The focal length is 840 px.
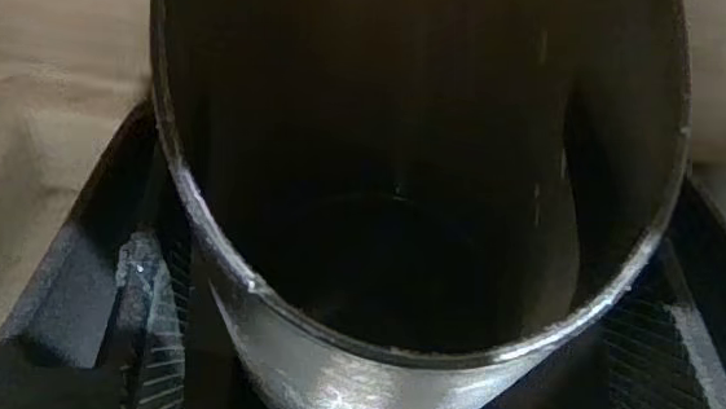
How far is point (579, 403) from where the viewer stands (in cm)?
20.0

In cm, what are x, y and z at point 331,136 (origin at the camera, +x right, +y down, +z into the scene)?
(-0.5, -1.2, 13.9)

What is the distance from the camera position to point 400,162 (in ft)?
0.472

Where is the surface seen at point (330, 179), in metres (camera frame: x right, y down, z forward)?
(-0.006, -0.005, 0.147)

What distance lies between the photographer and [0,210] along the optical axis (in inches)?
9.24

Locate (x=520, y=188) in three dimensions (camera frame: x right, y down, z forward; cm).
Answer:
(2.2, -0.3, 12.1)

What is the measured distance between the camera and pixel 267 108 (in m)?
0.126

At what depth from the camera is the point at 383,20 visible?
0.388ft

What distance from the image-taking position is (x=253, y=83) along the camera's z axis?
0.391 feet

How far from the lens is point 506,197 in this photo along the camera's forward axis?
12.7 cm

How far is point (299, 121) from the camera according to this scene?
0.134 m

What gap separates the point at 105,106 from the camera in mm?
256
